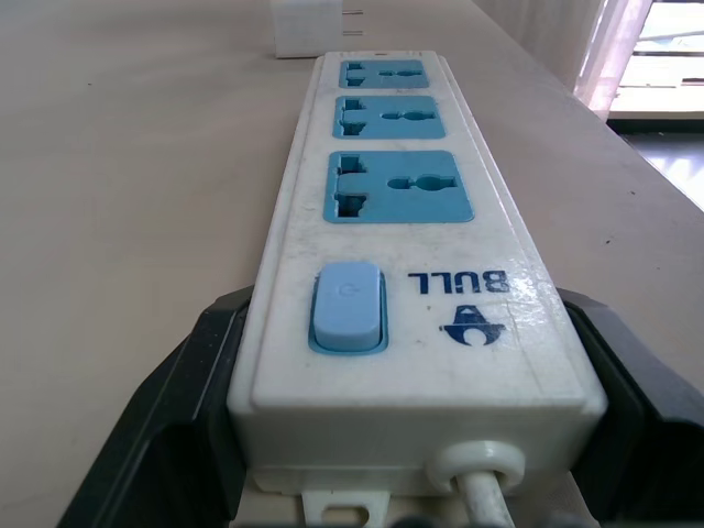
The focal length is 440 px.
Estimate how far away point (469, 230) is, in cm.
8.9
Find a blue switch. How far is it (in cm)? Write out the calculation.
Position in the image: (348, 319)
Endpoints: (314, 308), (382, 308)
Size in the image = 382 - 314 = 68 px
True size ~ 1.1 cm
Depth = focal length * true size / size in the image = 440 * 1.1 / 68 = 7.1 cm
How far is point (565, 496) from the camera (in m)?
0.078
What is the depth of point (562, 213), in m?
0.152
